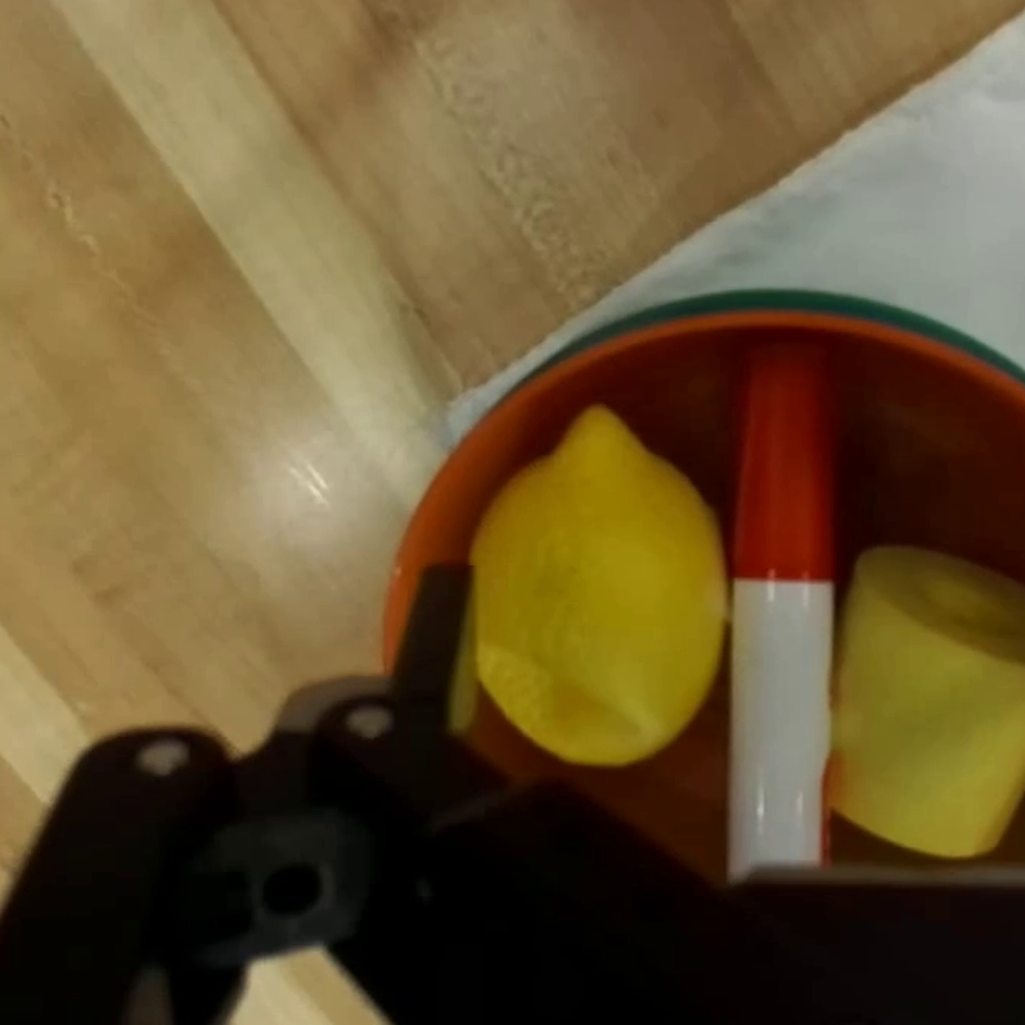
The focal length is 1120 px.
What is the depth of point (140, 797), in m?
0.099
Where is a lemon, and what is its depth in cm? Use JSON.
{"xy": [599, 592], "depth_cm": 16.9}
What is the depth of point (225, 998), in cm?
11.1
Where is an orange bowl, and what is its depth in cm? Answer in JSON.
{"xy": [920, 415], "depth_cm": 18.4}
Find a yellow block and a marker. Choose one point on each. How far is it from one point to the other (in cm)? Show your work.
Yellow block: pixel (966, 722), depth: about 16.9 cm
Marker: pixel (780, 707), depth: about 17.2 cm
Gap across the image: about 2.8 cm
Depth gap = 17.2 - 16.9 = 0.3 cm
Distance = sqrt(gap across the image^2 + depth gap^2) = sqrt(2.8^2 + 0.3^2) = 2.8 cm
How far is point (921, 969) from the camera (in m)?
0.085
